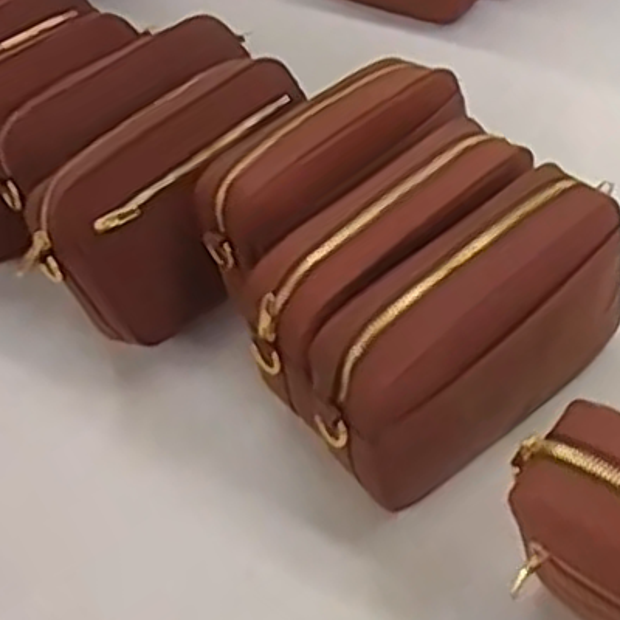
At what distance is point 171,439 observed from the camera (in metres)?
0.61

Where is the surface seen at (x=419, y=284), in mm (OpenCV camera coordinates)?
(55, -13, 482)

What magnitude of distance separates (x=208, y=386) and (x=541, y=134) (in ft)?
1.04

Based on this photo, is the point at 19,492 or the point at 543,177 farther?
the point at 19,492

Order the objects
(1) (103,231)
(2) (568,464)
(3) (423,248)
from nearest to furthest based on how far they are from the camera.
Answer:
(2) (568,464) → (3) (423,248) → (1) (103,231)

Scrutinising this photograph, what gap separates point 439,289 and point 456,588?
16.1 cm

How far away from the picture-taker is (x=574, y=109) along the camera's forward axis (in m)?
0.73

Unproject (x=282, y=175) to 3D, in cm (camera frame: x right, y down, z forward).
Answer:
(-1.6, -7.8, 56.5)

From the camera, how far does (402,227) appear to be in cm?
52.7

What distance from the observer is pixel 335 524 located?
0.55m

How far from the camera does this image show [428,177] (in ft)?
1.78

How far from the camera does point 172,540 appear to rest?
0.56 metres

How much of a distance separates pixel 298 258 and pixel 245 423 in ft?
0.39

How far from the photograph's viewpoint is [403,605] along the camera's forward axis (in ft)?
1.74

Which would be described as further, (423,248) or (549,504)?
(423,248)

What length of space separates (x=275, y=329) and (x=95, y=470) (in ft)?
0.52

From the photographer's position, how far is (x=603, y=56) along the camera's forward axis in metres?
0.77

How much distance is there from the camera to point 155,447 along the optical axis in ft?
2.00

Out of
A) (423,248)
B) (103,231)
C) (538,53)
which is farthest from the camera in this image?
(538,53)

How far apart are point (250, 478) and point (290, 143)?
191 mm

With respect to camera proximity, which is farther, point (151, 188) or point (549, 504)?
point (151, 188)

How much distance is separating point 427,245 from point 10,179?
304 millimetres

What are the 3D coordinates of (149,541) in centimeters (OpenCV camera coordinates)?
(-8.2, 11.9, 56.5)
